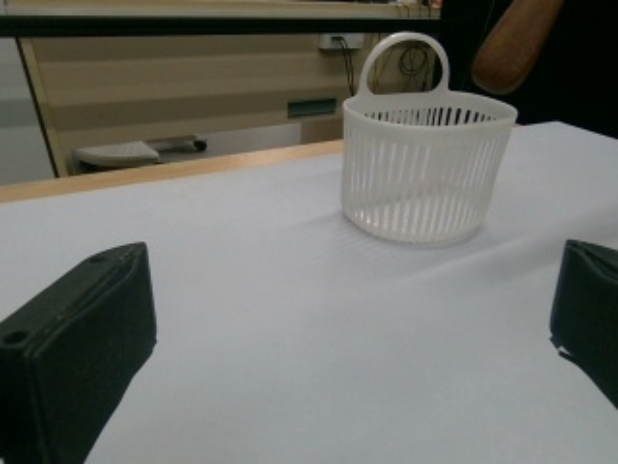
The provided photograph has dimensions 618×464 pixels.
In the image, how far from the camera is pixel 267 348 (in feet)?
0.735

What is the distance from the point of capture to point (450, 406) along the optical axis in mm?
197

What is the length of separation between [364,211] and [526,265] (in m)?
0.123

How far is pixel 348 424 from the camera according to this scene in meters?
0.187

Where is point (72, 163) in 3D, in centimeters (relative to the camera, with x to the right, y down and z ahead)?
(-74.3, -21.5, 129.9)

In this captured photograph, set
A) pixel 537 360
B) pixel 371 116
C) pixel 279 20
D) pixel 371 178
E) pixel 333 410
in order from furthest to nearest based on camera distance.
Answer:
pixel 279 20
pixel 371 116
pixel 371 178
pixel 537 360
pixel 333 410

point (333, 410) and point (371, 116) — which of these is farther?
point (371, 116)

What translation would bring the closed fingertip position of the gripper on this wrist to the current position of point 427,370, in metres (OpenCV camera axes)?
(0.051, 0.065, 0.103)

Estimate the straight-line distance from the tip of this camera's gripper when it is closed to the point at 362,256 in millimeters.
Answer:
196

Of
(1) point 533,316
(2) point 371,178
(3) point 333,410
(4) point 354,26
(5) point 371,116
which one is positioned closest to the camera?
(3) point 333,410

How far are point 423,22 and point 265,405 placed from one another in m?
1.394

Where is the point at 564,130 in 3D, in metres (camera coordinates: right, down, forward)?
(0.379, -0.150, 0.618)

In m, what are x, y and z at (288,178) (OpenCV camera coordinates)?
(-0.021, -0.054, 0.423)

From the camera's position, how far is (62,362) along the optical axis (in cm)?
6.1

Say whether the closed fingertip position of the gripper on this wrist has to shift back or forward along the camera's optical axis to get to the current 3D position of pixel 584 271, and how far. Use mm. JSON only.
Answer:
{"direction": "back", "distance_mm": 31}

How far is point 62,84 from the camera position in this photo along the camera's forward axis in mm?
1177

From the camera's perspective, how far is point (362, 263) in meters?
0.296

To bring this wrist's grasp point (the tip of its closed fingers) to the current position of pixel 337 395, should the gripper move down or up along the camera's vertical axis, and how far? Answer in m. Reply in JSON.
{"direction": "down", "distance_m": 0.072}

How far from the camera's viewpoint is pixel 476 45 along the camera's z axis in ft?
4.250

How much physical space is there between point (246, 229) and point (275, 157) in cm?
20.9

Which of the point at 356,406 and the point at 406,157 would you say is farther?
the point at 406,157

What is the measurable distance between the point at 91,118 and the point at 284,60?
0.656 metres

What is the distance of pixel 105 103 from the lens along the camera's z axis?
1.257m

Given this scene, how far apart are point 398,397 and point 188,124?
1367mm

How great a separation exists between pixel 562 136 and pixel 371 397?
21.83 inches

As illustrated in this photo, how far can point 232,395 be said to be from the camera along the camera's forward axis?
19.7cm

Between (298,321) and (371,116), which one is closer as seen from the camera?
(298,321)
